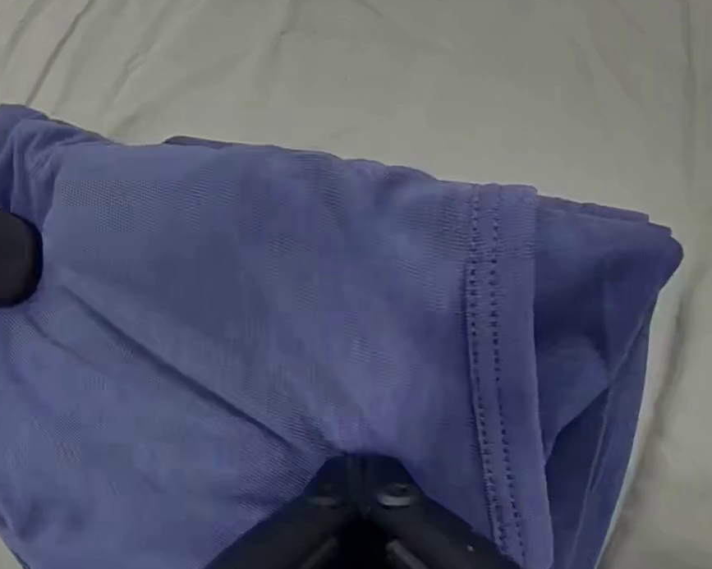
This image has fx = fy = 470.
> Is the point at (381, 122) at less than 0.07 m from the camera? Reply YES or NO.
NO
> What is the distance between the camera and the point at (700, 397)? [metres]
It's about 0.099 m away.
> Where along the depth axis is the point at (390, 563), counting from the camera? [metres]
It's roughly 0.074 m from the lens.
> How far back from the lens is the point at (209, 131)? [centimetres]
Approximately 16.0 cm.
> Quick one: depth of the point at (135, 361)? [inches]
It's 4.8 in away.
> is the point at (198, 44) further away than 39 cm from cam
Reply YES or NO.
NO
